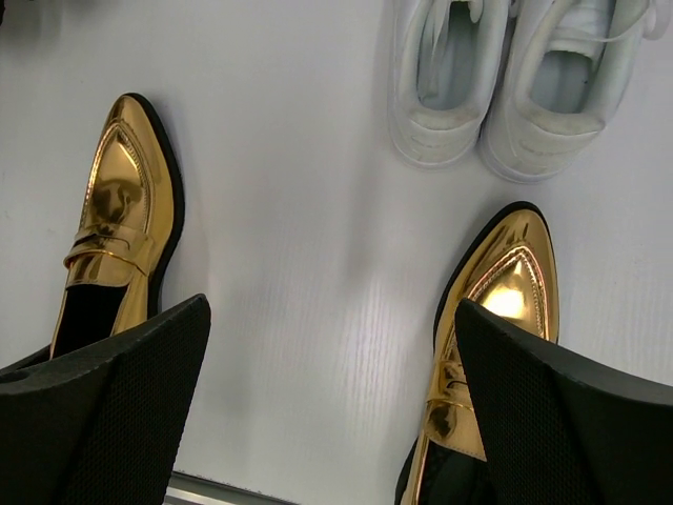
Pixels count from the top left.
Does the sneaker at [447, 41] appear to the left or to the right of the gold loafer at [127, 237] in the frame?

right

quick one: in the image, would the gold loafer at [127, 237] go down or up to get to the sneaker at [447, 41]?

up

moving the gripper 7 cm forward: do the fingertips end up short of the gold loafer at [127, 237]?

yes

